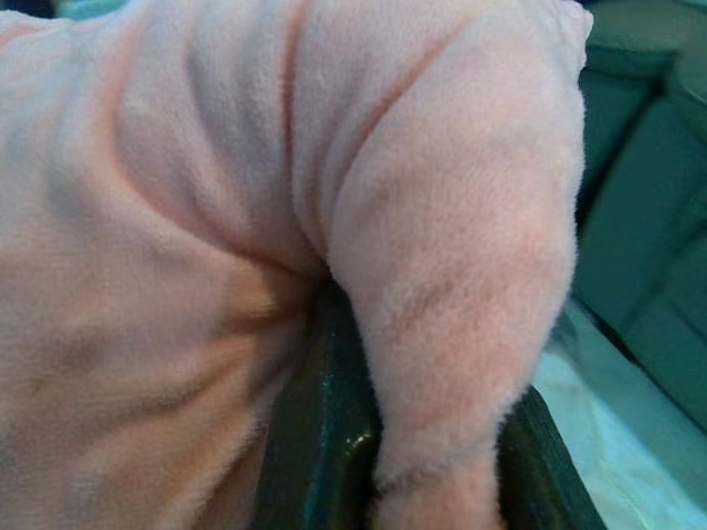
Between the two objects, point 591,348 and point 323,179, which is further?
point 591,348

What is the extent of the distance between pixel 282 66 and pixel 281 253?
0.032 meters

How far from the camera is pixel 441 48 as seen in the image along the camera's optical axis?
0.064m

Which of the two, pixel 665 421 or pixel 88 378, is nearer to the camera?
pixel 88 378

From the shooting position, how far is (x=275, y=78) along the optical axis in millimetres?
72

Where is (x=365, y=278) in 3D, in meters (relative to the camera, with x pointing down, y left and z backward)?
(0.002, -0.002, -0.062)

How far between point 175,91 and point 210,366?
4.9cm

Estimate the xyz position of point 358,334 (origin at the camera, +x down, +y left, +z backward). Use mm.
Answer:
(10, -1, -67)

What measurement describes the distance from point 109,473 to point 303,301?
4.3 centimetres

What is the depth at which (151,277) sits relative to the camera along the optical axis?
3.01 inches

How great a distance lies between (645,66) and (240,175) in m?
1.011

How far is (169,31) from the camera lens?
8.2cm

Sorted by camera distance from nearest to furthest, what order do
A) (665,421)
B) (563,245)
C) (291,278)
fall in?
(563,245), (291,278), (665,421)

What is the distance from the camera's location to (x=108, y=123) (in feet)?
0.266

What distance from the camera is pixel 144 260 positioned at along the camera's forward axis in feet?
0.250

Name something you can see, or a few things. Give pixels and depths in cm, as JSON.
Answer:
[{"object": "pillow", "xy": [441, 332], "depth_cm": 5.5}]

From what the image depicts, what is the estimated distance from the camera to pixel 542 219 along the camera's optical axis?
0.057 m

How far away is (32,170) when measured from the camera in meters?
0.080
